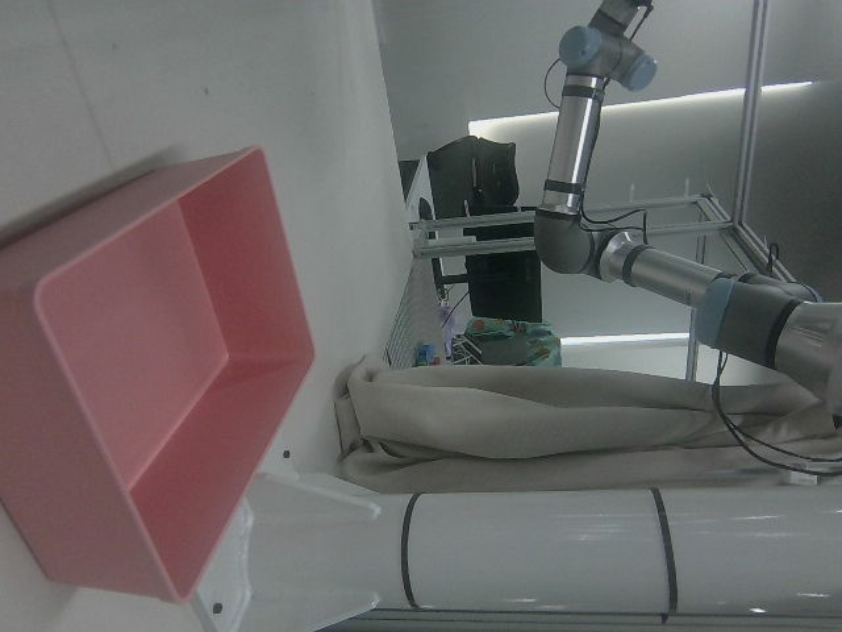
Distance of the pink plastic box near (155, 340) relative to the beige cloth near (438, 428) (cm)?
54

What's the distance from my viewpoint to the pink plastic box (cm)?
56

